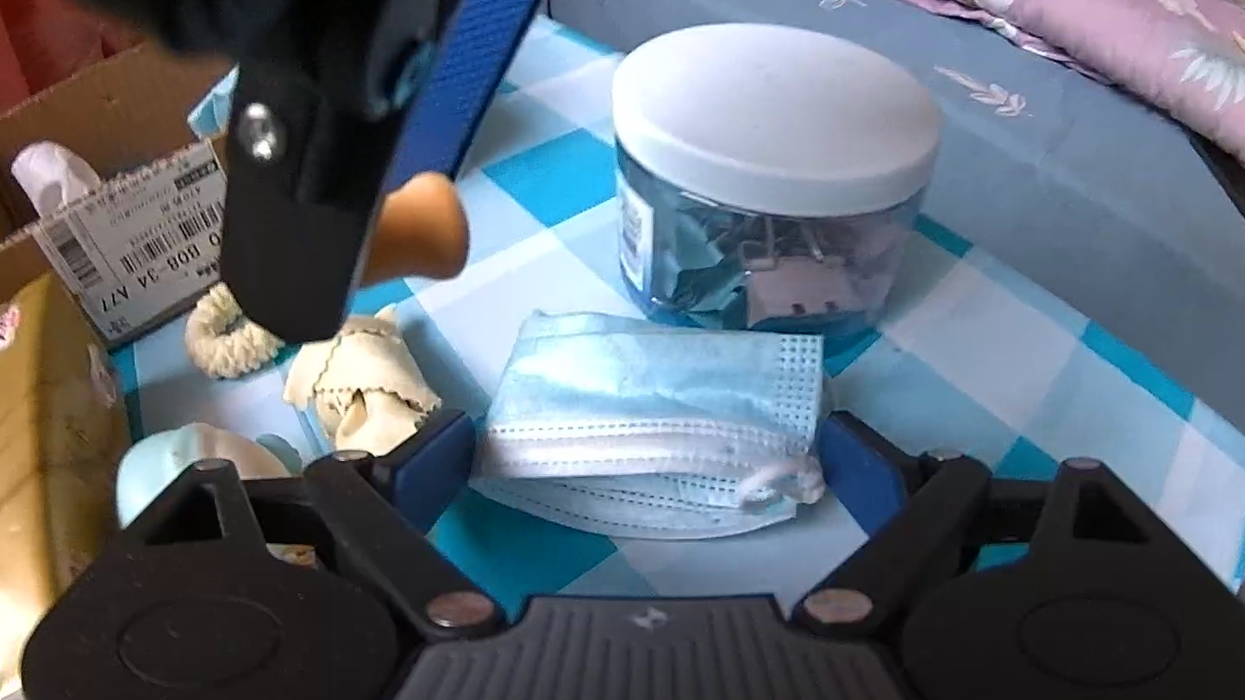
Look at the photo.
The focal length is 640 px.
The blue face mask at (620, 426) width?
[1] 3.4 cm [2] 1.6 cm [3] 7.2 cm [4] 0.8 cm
[3]
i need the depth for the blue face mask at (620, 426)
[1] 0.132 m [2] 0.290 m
[1]
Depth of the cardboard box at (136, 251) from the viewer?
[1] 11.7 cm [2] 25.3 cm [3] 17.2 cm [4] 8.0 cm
[3]
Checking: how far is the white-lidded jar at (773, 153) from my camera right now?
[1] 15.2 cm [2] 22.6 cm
[1]
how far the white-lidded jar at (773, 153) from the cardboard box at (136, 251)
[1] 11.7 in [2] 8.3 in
[2]
